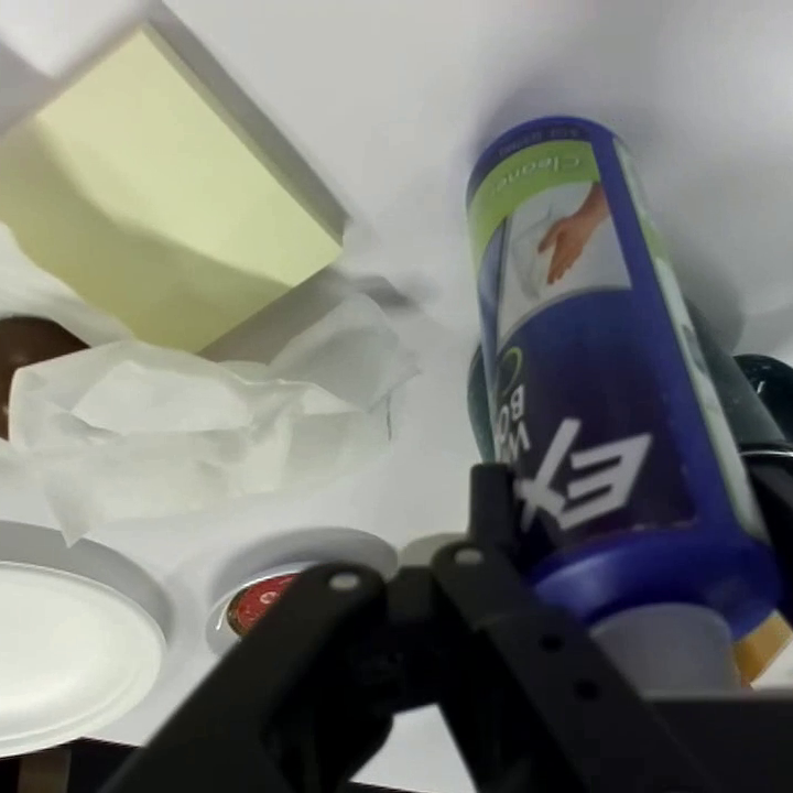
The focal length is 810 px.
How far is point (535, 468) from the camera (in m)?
0.152
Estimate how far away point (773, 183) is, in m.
0.266
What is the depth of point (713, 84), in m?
0.234
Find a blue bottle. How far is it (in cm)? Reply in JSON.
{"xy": [611, 433], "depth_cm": 14.7}
